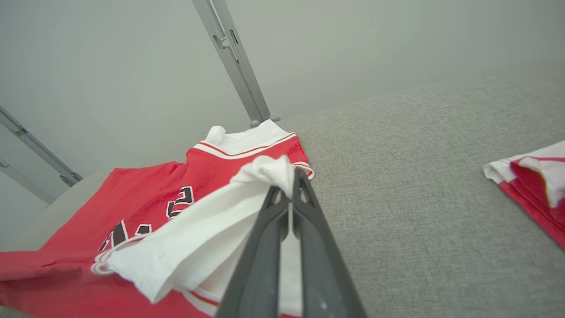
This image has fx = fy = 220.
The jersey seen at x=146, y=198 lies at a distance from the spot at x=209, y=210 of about 223 millimeters.
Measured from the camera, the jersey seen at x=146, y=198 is 293 millimeters away.
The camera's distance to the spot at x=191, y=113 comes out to 745 millimeters.
